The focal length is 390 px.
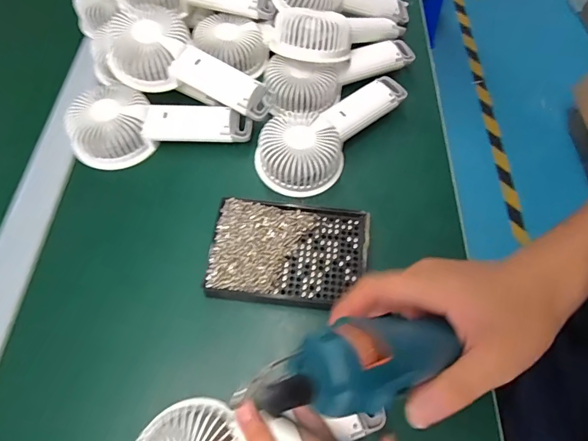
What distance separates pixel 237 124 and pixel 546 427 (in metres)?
0.404

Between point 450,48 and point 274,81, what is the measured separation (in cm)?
126.1

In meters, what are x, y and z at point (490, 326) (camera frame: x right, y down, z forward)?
(0.114, 0.061, 0.228)

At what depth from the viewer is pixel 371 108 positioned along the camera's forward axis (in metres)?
0.405

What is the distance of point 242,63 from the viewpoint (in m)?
0.430

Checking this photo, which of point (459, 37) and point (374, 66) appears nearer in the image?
point (374, 66)

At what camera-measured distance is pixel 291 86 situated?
0.409 metres

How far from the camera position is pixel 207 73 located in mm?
392

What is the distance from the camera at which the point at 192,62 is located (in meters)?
0.389

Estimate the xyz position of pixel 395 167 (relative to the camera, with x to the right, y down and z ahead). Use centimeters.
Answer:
(11.4, -6.0, 42.9)

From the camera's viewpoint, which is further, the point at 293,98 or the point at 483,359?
the point at 293,98

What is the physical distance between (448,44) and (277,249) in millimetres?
1396

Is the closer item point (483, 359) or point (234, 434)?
point (483, 359)

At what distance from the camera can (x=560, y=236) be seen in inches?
11.87

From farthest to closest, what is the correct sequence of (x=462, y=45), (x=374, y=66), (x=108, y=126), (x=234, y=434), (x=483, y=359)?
(x=462, y=45), (x=374, y=66), (x=108, y=126), (x=234, y=434), (x=483, y=359)

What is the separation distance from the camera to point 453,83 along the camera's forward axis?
1.340 metres

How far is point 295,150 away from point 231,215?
8.7 centimetres

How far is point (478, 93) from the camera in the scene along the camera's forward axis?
1.341 m

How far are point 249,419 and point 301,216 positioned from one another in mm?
168

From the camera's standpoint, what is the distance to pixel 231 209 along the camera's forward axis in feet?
1.186

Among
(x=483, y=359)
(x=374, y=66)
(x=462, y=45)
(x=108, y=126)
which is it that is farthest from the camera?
(x=462, y=45)

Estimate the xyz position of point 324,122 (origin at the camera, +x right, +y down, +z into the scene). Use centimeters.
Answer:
(3.1, -9.9, 38.5)

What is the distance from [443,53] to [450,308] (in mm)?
1418
